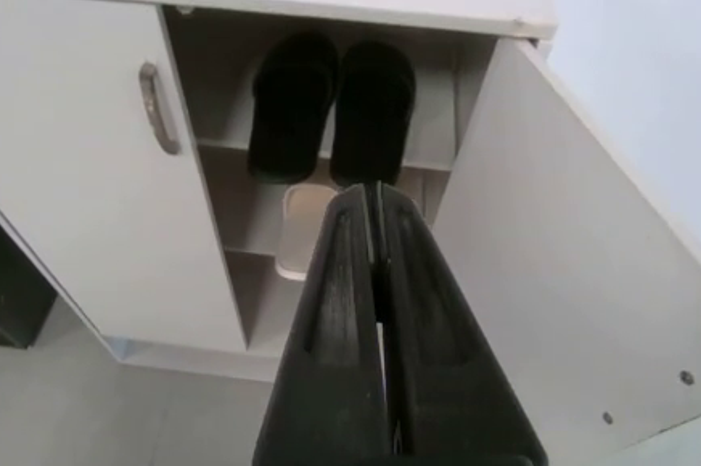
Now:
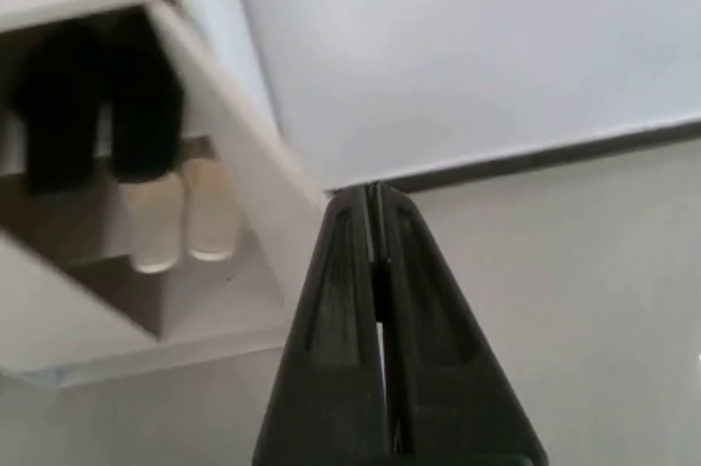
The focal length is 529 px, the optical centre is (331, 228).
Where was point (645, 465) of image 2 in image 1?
out of view
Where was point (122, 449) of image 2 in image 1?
[166, 442]
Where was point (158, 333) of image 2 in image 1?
[246, 339]
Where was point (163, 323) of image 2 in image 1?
[252, 331]
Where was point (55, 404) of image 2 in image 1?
[113, 377]
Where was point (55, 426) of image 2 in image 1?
[107, 399]
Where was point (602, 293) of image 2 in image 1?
[677, 437]
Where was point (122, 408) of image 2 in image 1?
[178, 402]
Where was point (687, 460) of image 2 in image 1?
out of view
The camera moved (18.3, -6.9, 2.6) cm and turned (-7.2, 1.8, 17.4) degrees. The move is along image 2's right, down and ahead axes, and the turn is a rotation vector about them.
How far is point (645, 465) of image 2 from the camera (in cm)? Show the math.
Same point in image 1: out of view, so can't triangulate
Estimated depth ≈ 97.8 cm
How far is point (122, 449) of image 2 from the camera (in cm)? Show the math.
Same point in image 1: (166, 442)
Lens distortion: small
Corrected for the turn = (166, 442) rotated by (7.2, -1.8, -17.4) degrees = (215, 410)
Parallax in x = 215 - 122 = 93 px
Pixels from centre = 215 - 331 = -116 px
Depth = (focal length * move right - pixels from centre * move ahead) / parallax = (529 * 18.3 - (-116) * 2.6) / 93 = (9680.7 - (-301.6)) / 93 = 9982.3 / 93 = 107.3 cm
